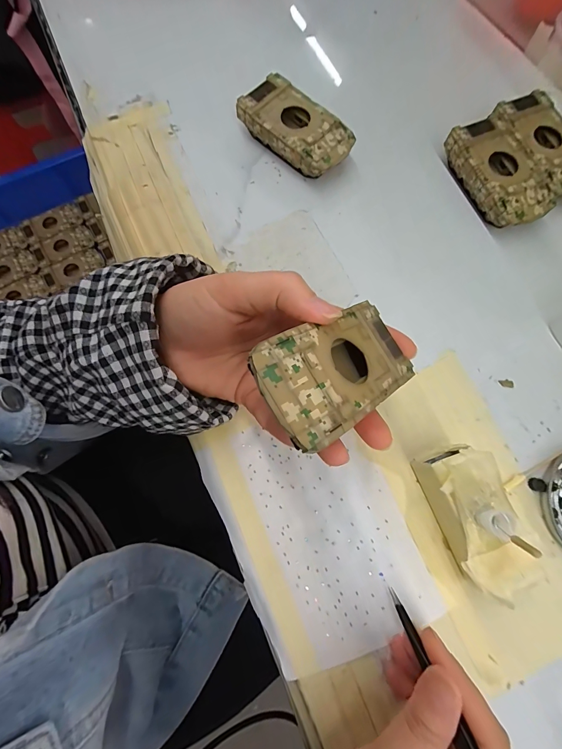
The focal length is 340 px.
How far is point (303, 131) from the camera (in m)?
0.28
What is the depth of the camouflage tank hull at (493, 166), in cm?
28.4
